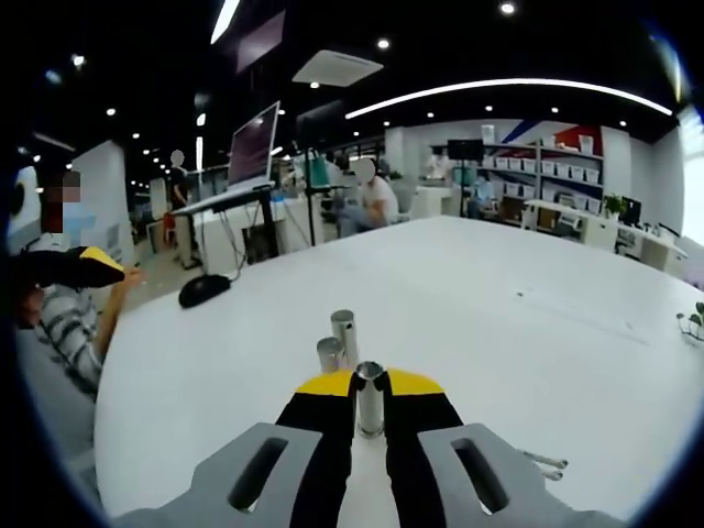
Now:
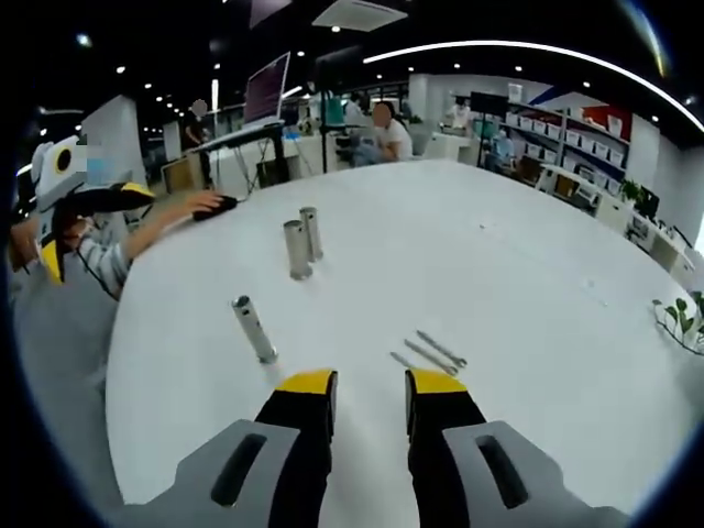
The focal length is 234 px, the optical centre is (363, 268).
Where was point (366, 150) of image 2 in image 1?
[352, 211]
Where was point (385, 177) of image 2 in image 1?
[392, 244]
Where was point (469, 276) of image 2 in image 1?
[533, 362]
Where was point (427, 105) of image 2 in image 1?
[404, 158]
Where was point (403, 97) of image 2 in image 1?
[380, 153]
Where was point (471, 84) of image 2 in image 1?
[445, 132]
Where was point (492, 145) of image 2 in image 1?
[472, 191]
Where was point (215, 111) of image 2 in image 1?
[199, 171]
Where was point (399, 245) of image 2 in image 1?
[449, 339]
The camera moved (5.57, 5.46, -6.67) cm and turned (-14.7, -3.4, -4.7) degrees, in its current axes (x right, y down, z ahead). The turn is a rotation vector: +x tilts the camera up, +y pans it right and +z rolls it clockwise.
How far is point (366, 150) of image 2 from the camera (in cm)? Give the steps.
Same point in image 1: (352, 211)
Lens distortion: too large to triangulate
Estimated depth: about 207.9 cm
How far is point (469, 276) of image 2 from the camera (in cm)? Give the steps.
Same point in image 1: (533, 362)
Lens distortion: too large to triangulate
Estimated depth: about 25.6 cm
